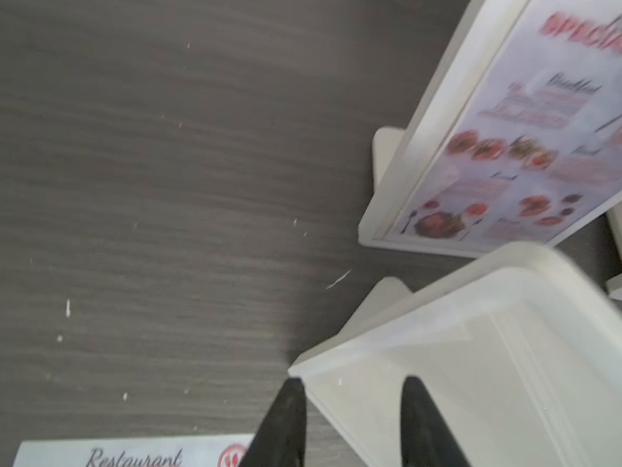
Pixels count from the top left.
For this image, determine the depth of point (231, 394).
It's roughly 26.6 cm from the lens.

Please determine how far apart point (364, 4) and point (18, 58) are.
Estimated: 31.5 cm.

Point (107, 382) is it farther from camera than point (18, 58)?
no

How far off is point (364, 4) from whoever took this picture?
36.6 cm or so.

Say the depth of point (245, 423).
That's 26.4 cm.

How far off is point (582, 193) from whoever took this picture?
It's 23.4 cm away.

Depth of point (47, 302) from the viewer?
Somewhere near 26.4 cm.

